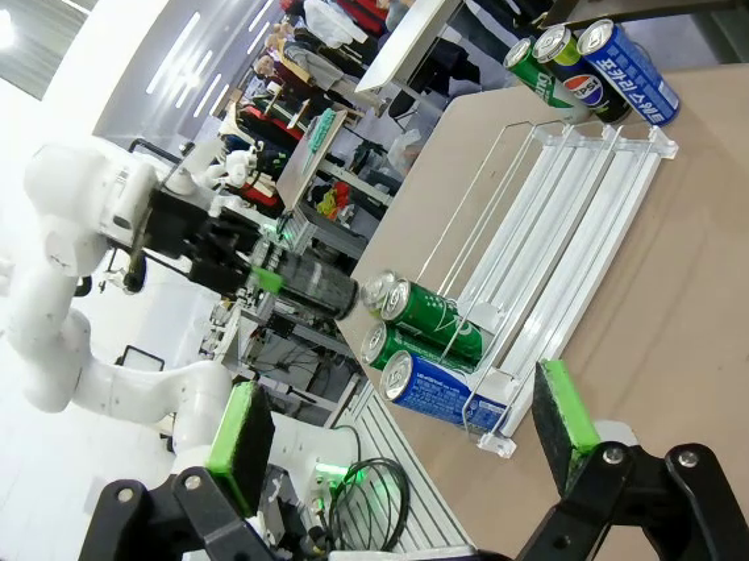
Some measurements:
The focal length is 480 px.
How wide is the green can at (x=423, y=314), so I know how far to open the claw in centimetres? Roughly is fine. Say it as you would aloud.
five centimetres

depth from camera for the blue can at (x=610, y=50)
I need it in centimetres. Roughly is fine. Say it as you would aloud.
forty-three centimetres

Estimate depth: the green can at (x=423, y=314). I need it in centimetres. Roughly is fine. Say it as you would aloud.
fifty-one centimetres

